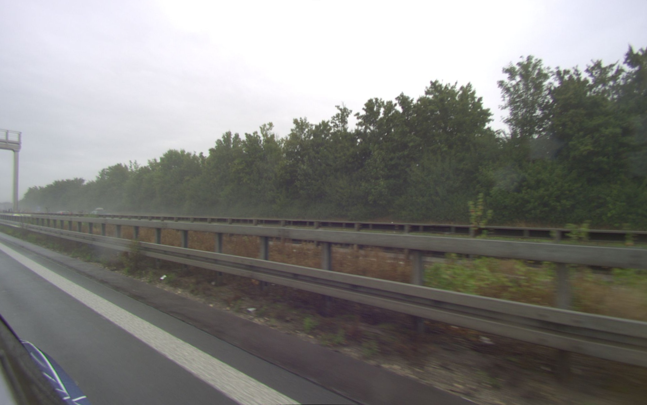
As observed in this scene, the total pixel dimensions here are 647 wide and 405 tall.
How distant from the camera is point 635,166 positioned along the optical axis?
22.0m

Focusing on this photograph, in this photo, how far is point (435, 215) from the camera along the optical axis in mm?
28711

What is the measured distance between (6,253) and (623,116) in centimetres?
3378

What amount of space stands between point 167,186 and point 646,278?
6577 centimetres

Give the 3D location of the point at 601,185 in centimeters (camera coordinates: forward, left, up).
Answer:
(2306, -1937, 108)

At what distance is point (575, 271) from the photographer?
274 cm

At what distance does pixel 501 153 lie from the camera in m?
26.7

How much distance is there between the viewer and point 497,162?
2621 centimetres

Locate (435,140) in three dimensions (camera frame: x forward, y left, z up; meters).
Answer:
(31.17, -10.81, 5.49)

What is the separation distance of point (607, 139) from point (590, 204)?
4.35 meters

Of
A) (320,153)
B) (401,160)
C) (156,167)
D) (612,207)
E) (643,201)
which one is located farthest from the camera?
(156,167)

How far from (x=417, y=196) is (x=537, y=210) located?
29.8 ft

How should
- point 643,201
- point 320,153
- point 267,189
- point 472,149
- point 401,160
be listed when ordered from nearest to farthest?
1. point 643,201
2. point 472,149
3. point 401,160
4. point 320,153
5. point 267,189

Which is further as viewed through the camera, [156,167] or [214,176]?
[156,167]

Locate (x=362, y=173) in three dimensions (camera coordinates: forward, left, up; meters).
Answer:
(34.67, -4.50, 2.73)

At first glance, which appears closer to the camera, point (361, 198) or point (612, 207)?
point (612, 207)

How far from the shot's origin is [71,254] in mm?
11107

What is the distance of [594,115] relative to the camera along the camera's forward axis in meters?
23.8

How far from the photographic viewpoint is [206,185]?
5551 cm

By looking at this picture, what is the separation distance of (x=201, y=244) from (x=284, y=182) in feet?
109

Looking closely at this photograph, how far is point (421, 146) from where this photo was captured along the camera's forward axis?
1247 inches

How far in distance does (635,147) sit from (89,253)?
30749mm

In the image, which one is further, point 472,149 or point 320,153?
point 320,153
